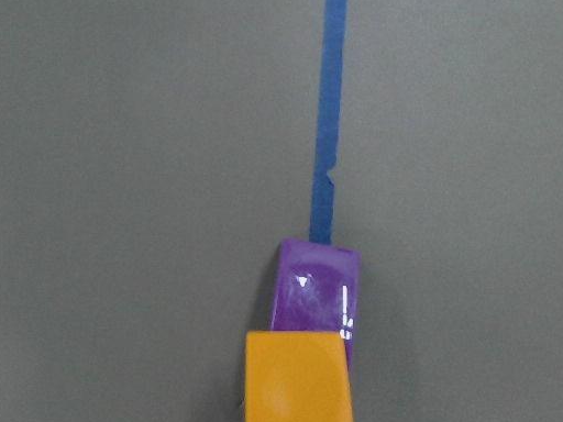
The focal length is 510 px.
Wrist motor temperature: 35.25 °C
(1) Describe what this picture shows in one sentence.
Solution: A shiny purple block-like object and an orange one sit in line with a strip of blue tape on a plain grey surface.
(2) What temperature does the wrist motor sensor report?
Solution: The wrist motor sensor reports 35.25 °C.
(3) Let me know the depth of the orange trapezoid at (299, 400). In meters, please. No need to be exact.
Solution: 0.14 meters
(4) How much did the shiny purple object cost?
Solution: I can't tell its price from a photo.
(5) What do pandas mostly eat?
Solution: Pandas mostly eat bamboo.
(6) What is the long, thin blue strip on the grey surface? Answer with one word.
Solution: Tape
